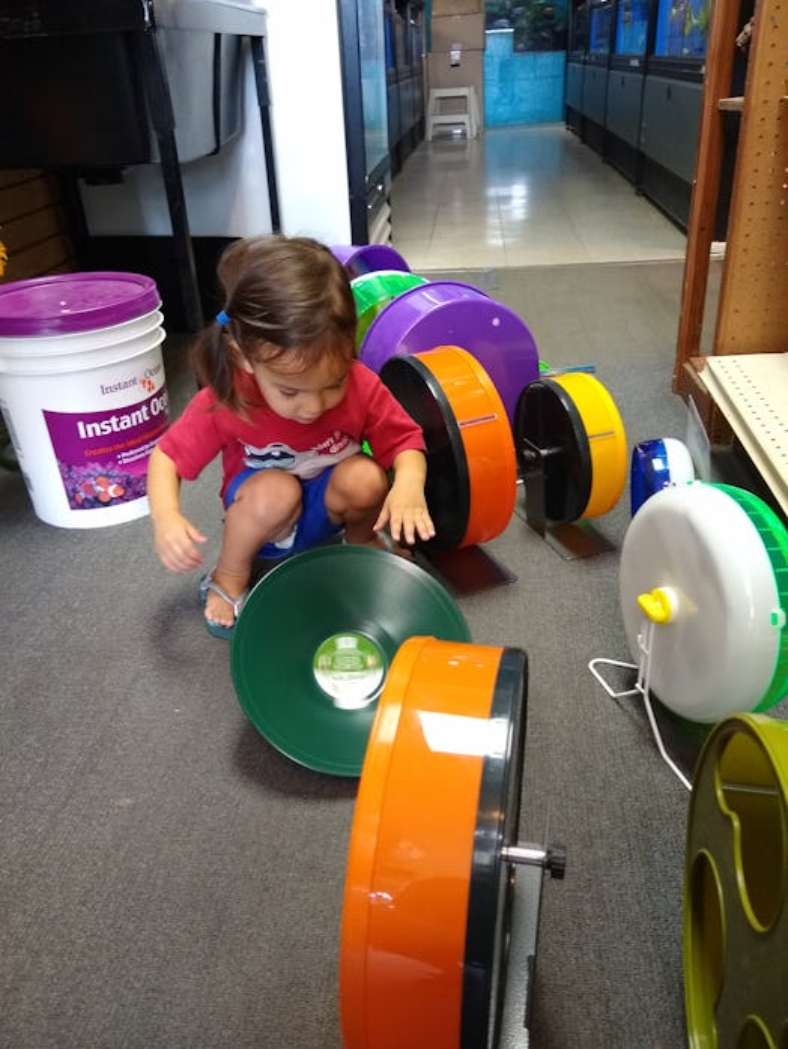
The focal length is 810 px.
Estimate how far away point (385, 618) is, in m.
0.956
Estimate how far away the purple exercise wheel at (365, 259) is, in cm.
201.6
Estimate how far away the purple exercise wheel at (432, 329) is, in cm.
150.0
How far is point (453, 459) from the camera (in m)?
1.151
